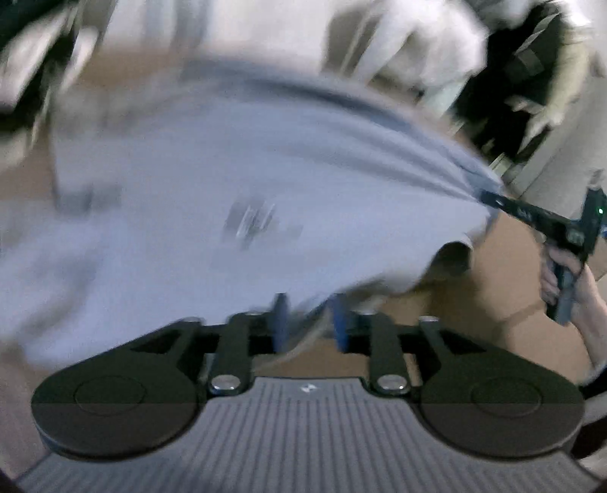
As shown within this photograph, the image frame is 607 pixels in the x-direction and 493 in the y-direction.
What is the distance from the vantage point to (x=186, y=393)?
0.06 m

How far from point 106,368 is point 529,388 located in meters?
0.11

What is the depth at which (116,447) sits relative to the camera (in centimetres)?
3.5

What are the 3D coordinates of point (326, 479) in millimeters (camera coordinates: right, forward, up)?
(3, 37, -40)

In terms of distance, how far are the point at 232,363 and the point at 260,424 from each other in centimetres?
2.5

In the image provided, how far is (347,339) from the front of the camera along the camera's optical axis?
3.66 inches

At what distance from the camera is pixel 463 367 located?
0.06 meters

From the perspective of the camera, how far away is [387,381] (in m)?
0.06

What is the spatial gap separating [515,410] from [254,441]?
5.8 centimetres

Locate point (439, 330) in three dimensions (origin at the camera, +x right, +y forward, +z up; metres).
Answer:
(0.046, 0.088, -0.029)

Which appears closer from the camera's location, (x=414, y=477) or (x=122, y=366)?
(x=414, y=477)

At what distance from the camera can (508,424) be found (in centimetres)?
4.0

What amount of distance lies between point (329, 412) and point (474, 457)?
0.107 ft

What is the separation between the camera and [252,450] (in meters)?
0.04

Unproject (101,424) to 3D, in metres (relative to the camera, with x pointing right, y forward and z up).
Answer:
(-0.044, 0.039, -0.038)

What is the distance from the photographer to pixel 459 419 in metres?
0.04

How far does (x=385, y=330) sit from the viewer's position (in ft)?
0.30

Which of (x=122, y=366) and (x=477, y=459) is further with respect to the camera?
(x=122, y=366)

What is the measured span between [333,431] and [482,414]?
34mm
